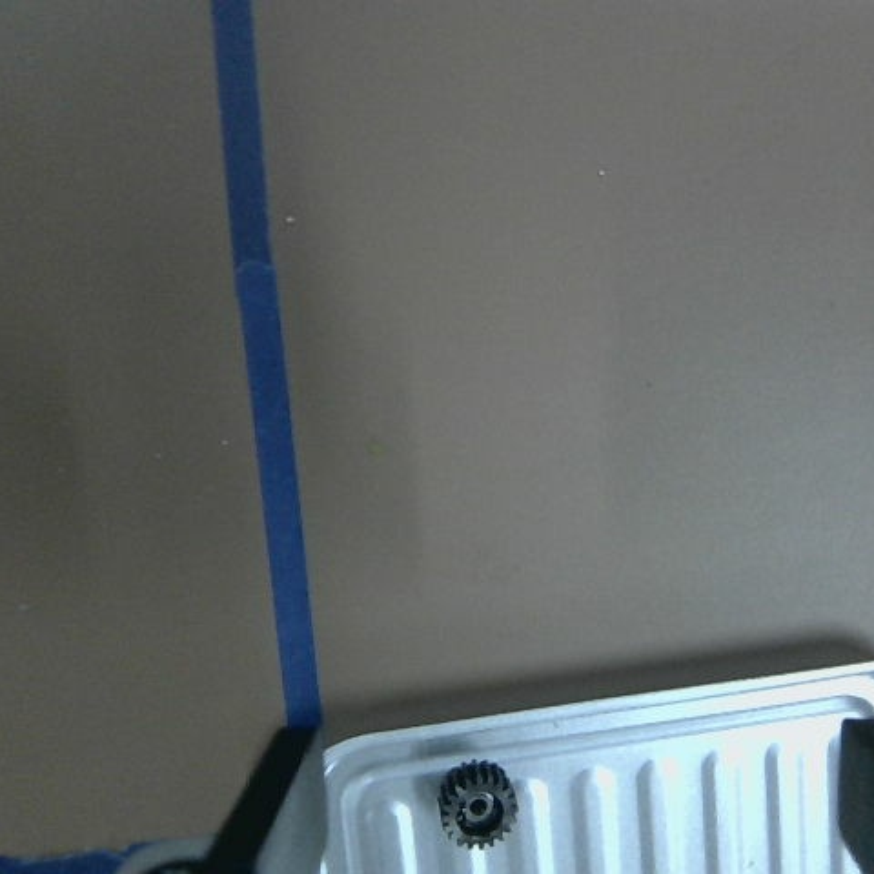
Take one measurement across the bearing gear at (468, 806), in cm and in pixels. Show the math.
Actual span ≈ 2.1 cm
Opposite edges: (441, 816), (514, 792)
Span in pixels = √((514 − 441)² + (816 − 792)²) = 77 px
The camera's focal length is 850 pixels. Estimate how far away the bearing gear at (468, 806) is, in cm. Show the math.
Depth = focal length × actual span ÷ span in pixels = 850 × 2.1 ÷ 77 = 23.2 cm
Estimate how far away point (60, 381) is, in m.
0.219
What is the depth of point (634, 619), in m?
0.248
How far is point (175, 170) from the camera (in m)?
0.214
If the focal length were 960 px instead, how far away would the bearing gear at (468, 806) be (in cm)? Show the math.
Depth = focal length × actual span ÷ span in pixels = 960 × 2.1 ÷ 77 = 26.2 cm
